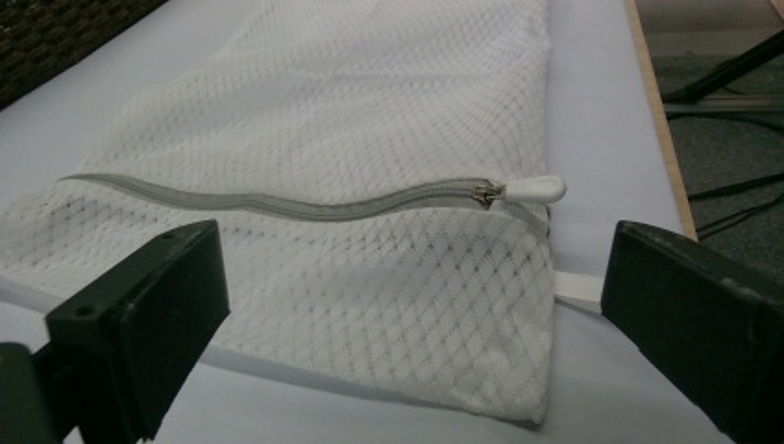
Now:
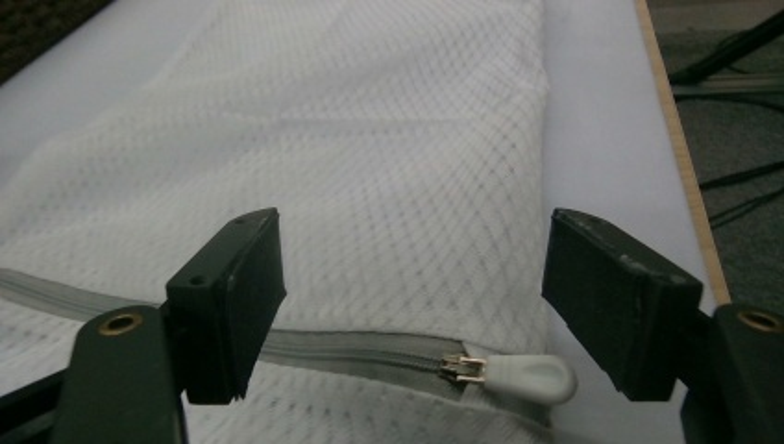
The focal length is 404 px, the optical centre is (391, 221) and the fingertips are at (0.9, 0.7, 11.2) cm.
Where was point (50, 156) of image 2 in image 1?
[145, 101]
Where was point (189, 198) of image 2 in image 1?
[263, 130]
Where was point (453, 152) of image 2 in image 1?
[476, 95]
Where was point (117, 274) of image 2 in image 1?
[209, 180]
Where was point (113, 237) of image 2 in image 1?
[201, 157]
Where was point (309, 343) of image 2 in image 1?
[371, 206]
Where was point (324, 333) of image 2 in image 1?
[384, 198]
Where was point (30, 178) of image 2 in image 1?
[131, 116]
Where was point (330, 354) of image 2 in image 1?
[389, 204]
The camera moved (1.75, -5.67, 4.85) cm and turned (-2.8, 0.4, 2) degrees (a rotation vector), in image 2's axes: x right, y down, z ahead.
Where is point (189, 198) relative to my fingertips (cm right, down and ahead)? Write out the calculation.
Match in image 1: (263, 130)
Lens distortion: small
With the camera's turn undone = (263, 130) rotated by (2.8, -0.4, -2) degrees = (255, 113)
Shift in y = 113 - 198 = -85 px
Pixels from centre = 113 - 221 = -108 px
Depth = (focal length * move down - pixels from centre * move ahead) / shift = (404 * (-5.67) - (-108) * 4.85) / (-85) = (-2290.68 - (-523.8)) / (-85) = -1766.88 / (-85) = 20.8 cm
Right of the camera = (x - centre x) * depth / focal length = (189 - 391) * 20.8 / 404 = -10.4 cm
Down from the camera = (y - centre y) * depth / focal length = (198 - 221) * 20.8 / 404 = -1.2 cm
Offset = (right, down, depth) - fingertips = (-10.4, -1.2, 20.8) - (0.9, 0.7, 11.2) = (-11.3, -1.9, 9.6) cm
Would closing now pinch that exact spot? no
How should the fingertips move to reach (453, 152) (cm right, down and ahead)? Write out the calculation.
Match in image 1: (476, 95)
Lens distortion: small
With the camera's turn undone = (476, 95) rotated by (2.8, -0.4, -2) degrees = (470, 70)
Shift in y = 70 - 152 = -82 px
Pixels from centre = 70 - 221 = -151 px
Depth = (focal length * move down - pixels from centre * move ahead) / shift = (404 * (-5.67) - (-151) * 4.85) / (-82) = (-2290.68 - (-732.35)) / (-82) = -1558.33 / (-82) = 19.0 cm
Right of the camera = (x - centre x) * depth / focal length = (453 - 391) * 19.0 / 404 = 2.9 cm
Down from the camera = (y - centre y) * depth / focal length = (152 - 221) * 19.0 / 404 = -3.2 cm
Offset = (right, down, depth) - fingertips = (2.9, -3.2, 19.0) - (0.9, 0.7, 11.2) = (2.0, -3.9, 7.8) cm
Would closing now pinch that exact spot? no
